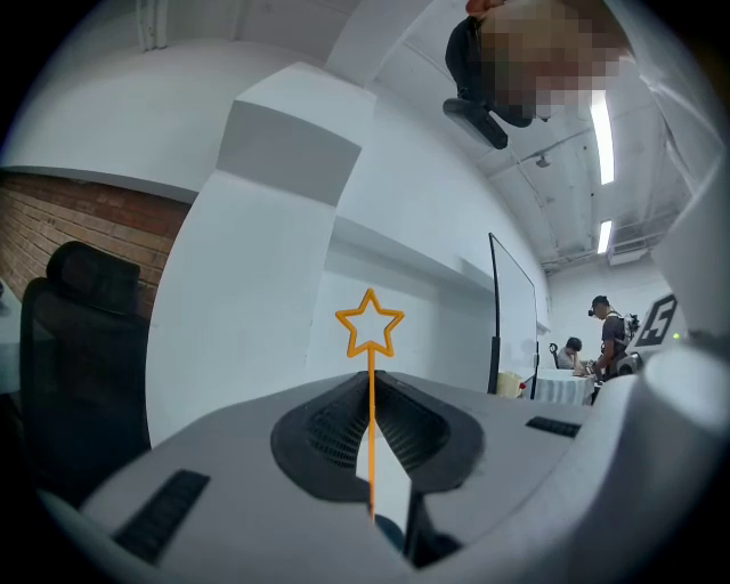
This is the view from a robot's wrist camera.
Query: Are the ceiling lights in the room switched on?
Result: Yes, the long ceiling lights are glowing.
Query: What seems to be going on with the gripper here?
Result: Holding up an orange star-topped stick.
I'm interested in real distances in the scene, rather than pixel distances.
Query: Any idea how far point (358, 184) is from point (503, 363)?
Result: 41.0 in
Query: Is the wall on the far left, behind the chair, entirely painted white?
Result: No, part of that wall is exposed brick.
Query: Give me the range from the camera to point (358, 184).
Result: 23.9 in
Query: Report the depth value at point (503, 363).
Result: 26.5 in
